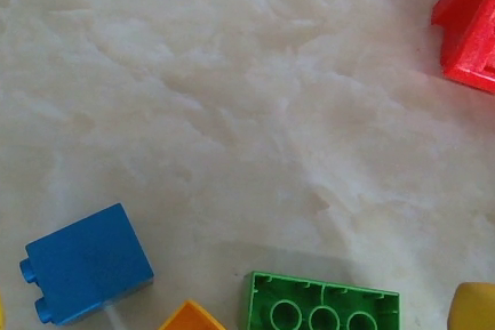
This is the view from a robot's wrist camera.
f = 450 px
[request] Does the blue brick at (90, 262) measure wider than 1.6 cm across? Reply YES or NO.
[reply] YES.
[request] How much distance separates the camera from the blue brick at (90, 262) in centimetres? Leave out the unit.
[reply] 16.7
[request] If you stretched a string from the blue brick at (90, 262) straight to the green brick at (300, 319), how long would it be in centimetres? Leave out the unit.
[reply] 8.5
